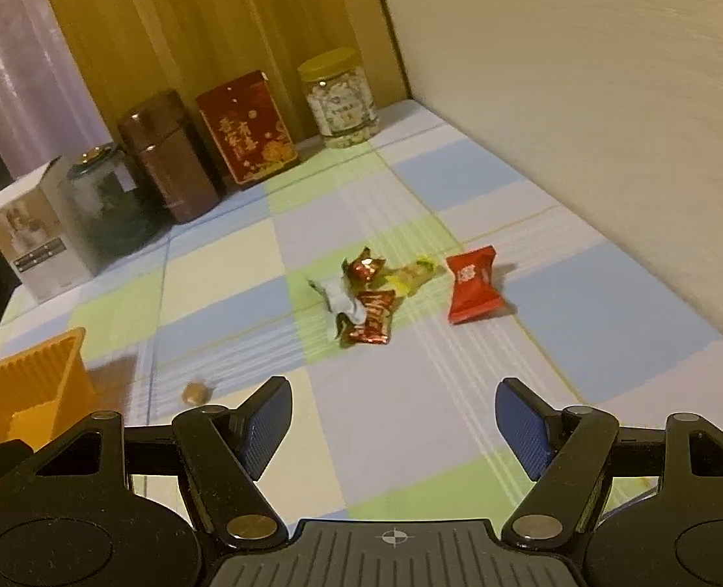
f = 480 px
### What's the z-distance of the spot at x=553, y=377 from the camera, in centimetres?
32.8

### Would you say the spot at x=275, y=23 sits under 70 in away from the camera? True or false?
True.

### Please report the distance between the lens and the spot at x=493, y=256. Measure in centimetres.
40.7

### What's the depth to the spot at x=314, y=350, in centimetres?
43.4

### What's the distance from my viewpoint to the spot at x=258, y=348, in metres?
0.461

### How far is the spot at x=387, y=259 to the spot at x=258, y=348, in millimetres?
157

